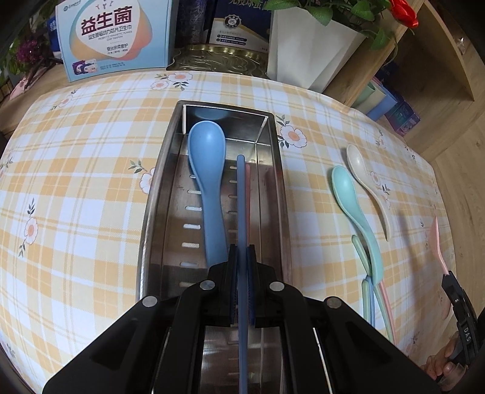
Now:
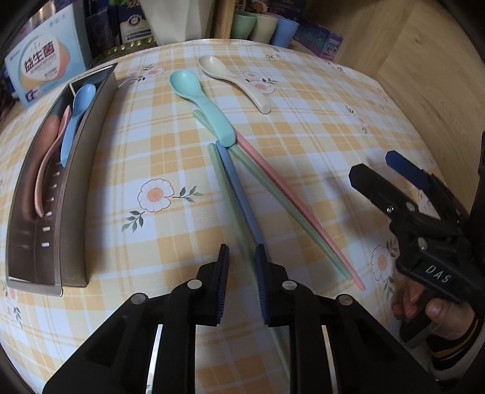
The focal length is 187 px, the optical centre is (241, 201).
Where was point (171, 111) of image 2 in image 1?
[335, 229]
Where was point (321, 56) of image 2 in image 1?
[397, 132]
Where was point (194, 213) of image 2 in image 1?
hidden
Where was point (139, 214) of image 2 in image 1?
hidden
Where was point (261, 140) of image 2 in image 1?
[385, 272]
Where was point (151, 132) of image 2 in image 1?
[323, 258]
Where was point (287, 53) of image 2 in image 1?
[386, 138]
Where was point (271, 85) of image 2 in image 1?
[387, 196]
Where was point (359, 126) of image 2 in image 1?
[424, 242]
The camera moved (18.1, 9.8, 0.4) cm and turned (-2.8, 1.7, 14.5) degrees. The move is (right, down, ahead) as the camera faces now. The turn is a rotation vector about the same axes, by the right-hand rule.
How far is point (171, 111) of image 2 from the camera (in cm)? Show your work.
Match in image 1: (335, 229)
Lens distortion: too large to triangulate
Depth by eye ~ 18.5 cm
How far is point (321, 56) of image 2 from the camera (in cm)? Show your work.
Match in image 1: (397, 132)
Lens distortion: too large to triangulate
Depth by eye ~ 44.6 cm
